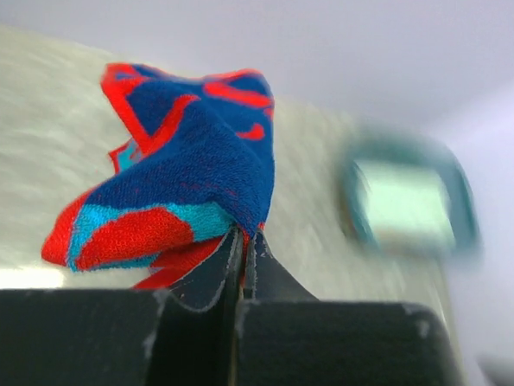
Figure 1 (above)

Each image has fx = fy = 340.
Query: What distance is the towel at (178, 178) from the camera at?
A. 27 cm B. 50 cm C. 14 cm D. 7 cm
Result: C. 14 cm
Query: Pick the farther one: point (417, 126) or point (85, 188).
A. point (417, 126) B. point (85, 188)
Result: A. point (417, 126)
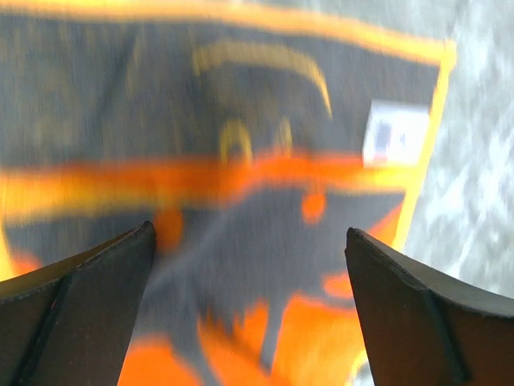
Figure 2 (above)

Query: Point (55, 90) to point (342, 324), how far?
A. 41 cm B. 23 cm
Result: B. 23 cm
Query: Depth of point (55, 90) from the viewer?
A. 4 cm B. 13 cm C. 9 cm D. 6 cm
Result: B. 13 cm
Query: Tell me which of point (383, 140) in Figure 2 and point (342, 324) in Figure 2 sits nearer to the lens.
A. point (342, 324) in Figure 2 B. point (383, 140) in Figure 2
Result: B. point (383, 140) in Figure 2
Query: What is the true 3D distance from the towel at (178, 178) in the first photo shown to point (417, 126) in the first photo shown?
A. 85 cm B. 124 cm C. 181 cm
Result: A. 85 cm
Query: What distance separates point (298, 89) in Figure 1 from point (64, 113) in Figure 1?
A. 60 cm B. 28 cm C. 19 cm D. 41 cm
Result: D. 41 cm
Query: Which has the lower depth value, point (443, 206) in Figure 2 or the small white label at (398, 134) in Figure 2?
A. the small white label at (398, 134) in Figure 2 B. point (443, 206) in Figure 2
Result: A. the small white label at (398, 134) in Figure 2
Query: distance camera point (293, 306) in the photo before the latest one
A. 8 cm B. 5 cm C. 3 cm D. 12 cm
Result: C. 3 cm
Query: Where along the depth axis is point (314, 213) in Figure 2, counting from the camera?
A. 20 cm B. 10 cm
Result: A. 20 cm
